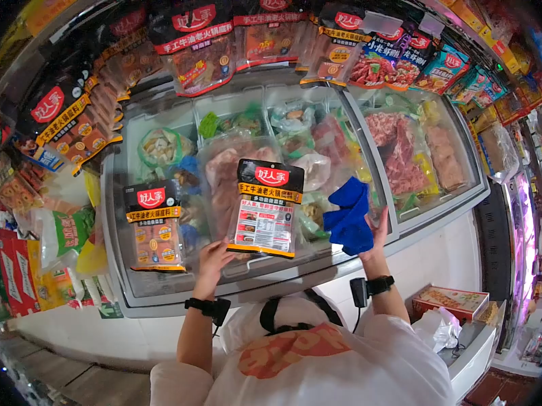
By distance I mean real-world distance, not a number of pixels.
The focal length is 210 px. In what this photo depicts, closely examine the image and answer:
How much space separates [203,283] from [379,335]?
1.219 ft

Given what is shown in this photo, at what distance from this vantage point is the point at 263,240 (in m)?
0.53

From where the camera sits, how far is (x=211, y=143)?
71.7 cm

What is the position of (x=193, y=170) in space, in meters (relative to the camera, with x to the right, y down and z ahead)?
(-0.279, -0.118, 0.707)

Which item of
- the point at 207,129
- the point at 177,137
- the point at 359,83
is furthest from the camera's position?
the point at 207,129

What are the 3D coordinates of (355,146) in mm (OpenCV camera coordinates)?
(349, -236, 793)

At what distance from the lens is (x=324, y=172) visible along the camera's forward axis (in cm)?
76.9

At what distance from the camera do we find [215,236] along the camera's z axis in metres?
0.65

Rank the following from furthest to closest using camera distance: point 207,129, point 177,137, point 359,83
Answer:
point 207,129, point 177,137, point 359,83

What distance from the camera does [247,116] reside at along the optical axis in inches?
32.91

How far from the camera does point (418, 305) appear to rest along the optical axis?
4.177ft

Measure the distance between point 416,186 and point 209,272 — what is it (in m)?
0.88

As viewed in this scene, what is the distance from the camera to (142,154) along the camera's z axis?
2.272ft

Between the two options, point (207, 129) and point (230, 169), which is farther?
point (207, 129)

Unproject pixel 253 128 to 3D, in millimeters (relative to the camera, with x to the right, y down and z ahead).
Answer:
(-74, -317, 842)

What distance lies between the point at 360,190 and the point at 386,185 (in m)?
0.28

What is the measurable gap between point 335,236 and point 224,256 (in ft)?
0.92

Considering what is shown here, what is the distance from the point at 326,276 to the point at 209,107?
0.74 metres

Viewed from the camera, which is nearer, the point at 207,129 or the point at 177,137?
the point at 177,137

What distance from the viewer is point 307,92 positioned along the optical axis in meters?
0.80

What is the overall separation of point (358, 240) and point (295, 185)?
9.11 inches

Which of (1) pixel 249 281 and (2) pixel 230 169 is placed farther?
(2) pixel 230 169

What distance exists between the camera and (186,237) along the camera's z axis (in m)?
0.66
